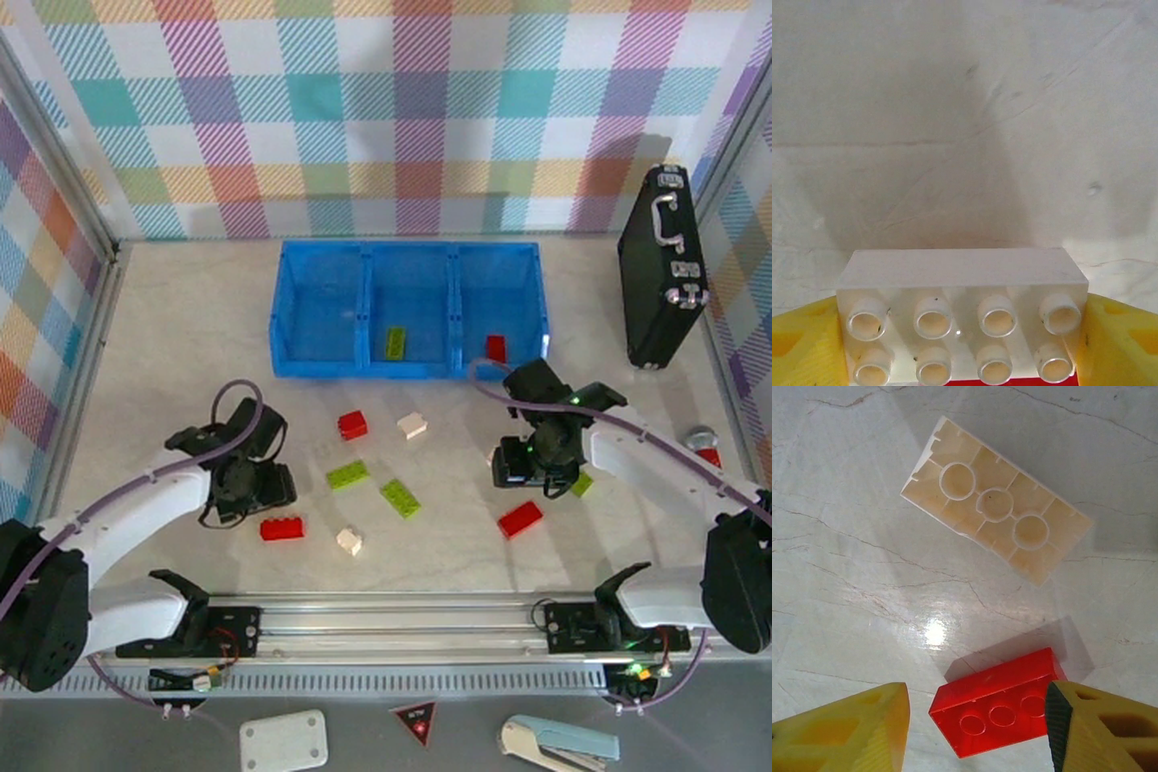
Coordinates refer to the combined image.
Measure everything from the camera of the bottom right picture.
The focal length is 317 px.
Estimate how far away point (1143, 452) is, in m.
0.119
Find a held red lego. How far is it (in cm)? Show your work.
Location: (995, 703)
Edge pixels: (987, 668), (1014, 743)
Span in pixels = √((1014 − 987)² + (743 − 668)²) = 80 px
Actual span ≈ 3.7 cm
Distance from the camera = focal length × actual span / span in pixels = 317 × 3.7 / 80 = 14.7 cm
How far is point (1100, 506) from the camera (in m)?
0.129
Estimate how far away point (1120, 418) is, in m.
0.117
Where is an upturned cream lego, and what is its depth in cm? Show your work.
Location: (995, 536)
Edge pixels: (922, 455), (1065, 555)
Span in pixels = √((1065 − 922)² + (555 − 455)²) = 174 px
Actual span ≈ 6.3 cm
Distance from the camera = focal length × actual span / span in pixels = 317 × 6.3 / 174 = 11.5 cm
